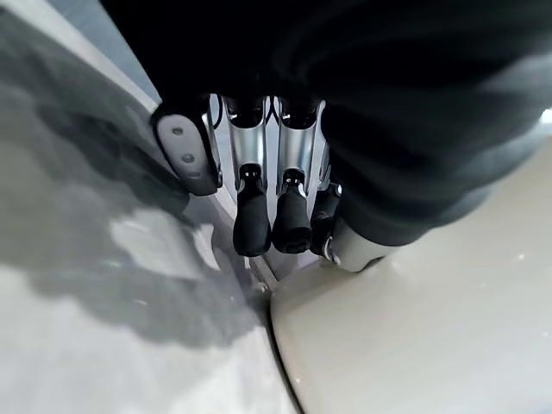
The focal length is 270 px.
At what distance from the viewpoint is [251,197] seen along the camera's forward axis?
130 mm

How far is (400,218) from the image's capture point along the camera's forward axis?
0.073 meters

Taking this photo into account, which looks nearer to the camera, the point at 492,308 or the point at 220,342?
the point at 220,342

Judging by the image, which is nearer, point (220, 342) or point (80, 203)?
point (80, 203)

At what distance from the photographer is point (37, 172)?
2.38 inches

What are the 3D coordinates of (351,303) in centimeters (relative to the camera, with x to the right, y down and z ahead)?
(3.8, 4.3, 14.6)

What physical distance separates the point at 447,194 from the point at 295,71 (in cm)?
4.5

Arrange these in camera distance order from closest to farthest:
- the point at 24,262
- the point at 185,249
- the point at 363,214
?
the point at 24,262 → the point at 363,214 → the point at 185,249

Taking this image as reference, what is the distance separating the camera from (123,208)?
83mm

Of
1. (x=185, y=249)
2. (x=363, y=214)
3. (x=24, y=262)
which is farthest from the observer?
(x=185, y=249)

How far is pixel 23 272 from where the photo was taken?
47 millimetres

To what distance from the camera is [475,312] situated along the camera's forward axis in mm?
128

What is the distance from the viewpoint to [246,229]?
12.4cm

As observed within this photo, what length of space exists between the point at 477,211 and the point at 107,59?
20.1cm

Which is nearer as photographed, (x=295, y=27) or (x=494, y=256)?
(x=295, y=27)

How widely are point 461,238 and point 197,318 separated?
0.405 ft

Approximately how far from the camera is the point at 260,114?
118 mm

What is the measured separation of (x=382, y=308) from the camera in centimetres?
14.3

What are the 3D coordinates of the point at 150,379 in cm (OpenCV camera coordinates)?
(-3.0, 3.5, 6.1)

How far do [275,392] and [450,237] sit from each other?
11.1 cm

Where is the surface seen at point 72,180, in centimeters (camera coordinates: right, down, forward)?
(-5.4, -1.1, 6.9)

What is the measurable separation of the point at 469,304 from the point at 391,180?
0.343ft
